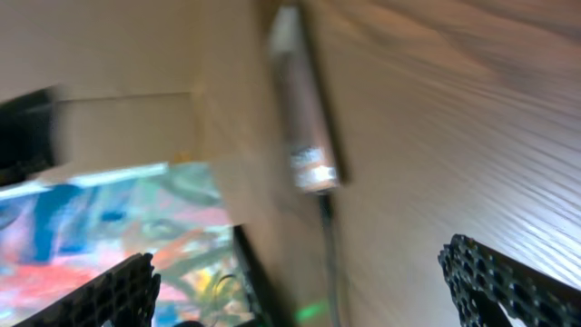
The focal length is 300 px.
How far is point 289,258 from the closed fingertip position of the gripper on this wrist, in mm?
291

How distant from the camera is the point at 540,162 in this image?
0.115 metres

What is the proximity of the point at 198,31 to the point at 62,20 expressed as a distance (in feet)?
0.851

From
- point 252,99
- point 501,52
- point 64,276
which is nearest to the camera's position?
point 501,52

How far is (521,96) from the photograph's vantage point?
11.7cm

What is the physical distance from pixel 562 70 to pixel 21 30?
0.795 meters

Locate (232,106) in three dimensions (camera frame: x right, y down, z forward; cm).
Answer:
(-9.2, -9.2, 49.4)

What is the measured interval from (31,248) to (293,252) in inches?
34.50

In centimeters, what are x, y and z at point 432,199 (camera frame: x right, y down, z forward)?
(8.1, 2.1, 16.3)

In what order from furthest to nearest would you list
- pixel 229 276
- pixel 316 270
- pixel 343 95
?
1. pixel 229 276
2. pixel 316 270
3. pixel 343 95

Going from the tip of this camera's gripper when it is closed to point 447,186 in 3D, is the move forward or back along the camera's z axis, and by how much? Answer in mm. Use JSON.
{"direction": "forward", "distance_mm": 59}

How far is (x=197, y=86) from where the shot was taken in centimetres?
74.7

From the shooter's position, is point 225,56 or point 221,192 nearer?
point 225,56

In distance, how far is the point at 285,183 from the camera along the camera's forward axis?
0.346m

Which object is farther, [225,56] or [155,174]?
[155,174]

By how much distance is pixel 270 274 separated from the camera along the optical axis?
1.477 ft

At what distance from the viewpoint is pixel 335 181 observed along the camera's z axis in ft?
0.788

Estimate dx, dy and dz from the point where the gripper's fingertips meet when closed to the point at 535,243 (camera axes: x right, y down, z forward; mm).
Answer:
(102, -1, 26)

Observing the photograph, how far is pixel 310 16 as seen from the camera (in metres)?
0.243

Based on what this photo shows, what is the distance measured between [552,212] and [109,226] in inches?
40.29

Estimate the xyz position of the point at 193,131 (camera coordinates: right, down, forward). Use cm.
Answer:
(-26.4, -8.6, 82.7)

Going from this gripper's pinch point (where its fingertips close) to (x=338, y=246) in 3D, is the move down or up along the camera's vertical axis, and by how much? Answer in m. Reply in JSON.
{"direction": "down", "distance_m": 0.040}

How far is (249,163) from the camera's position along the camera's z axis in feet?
1.510

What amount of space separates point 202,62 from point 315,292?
532 mm

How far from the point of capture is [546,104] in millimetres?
110

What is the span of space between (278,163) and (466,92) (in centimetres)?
23.9

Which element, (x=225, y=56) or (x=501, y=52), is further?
(x=225, y=56)
